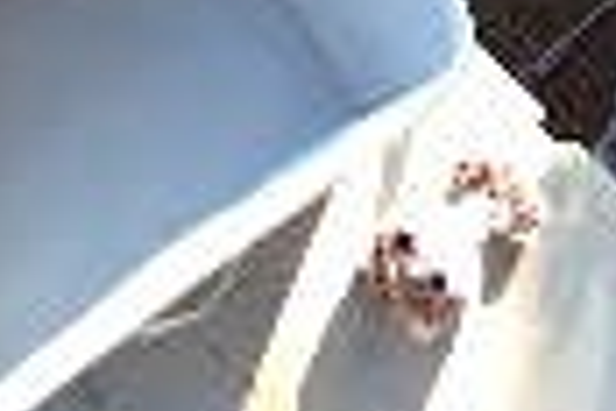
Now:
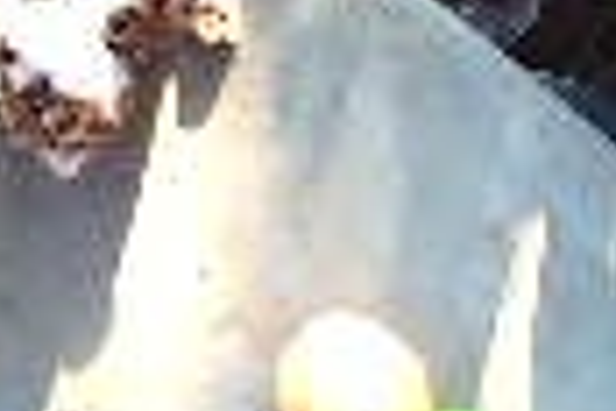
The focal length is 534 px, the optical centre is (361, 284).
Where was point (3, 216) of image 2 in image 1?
[351, 359]
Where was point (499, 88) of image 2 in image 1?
out of view
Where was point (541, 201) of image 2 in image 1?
out of view
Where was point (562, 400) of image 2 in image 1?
out of view
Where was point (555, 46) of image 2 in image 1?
out of view
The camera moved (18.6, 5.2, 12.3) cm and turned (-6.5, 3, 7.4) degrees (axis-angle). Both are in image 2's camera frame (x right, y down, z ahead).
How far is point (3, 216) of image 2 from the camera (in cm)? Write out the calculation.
Same point in image 1: (351, 359)
Lens distortion: too large to triangulate
Depth by eye ≈ 27.8 cm
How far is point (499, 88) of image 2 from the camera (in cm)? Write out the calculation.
Same point in image 1: out of view, so can't triangulate
Depth by eye ≈ 39.8 cm
